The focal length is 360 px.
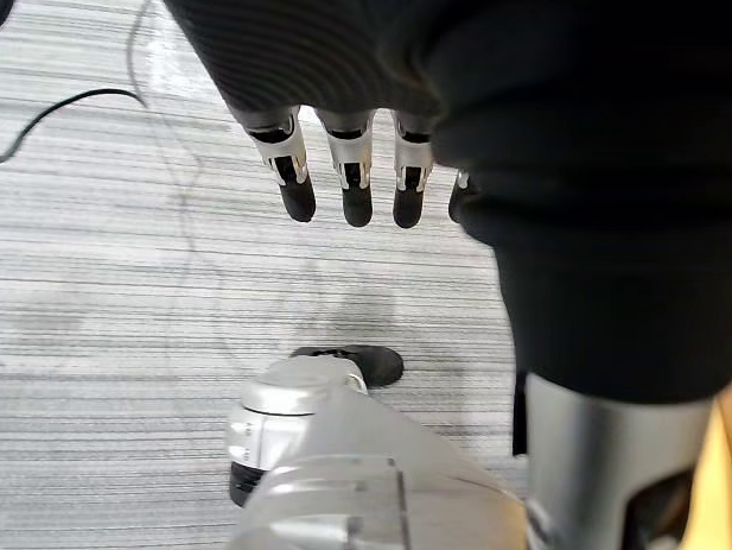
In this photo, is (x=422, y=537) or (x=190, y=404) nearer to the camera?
(x=422, y=537)

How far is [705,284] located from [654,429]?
0.073 feet

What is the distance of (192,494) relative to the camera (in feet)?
1.81

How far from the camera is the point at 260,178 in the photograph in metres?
0.66

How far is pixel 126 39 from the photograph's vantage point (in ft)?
2.19

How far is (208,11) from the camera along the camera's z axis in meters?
0.06

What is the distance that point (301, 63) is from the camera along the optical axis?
0.238ft

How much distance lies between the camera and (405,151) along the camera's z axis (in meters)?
0.14

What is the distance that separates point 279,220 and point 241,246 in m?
0.08

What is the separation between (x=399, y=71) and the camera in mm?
64

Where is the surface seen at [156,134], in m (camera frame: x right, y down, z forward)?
(-0.363, -0.243, 0.645)

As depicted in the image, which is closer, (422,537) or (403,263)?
(422,537)

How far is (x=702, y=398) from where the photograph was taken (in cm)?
4.8

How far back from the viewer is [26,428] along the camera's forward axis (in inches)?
21.12

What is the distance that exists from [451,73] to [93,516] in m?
0.73

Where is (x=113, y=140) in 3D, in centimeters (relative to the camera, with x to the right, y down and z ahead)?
(-42.8, -22.8, 63.2)

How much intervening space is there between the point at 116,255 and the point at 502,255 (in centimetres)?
68.8

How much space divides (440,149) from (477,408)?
649mm

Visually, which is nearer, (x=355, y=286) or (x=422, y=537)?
(x=422, y=537)

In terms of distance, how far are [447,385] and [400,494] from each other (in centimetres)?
53.6

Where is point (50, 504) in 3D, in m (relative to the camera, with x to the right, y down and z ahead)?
(-0.454, 0.330, 0.523)
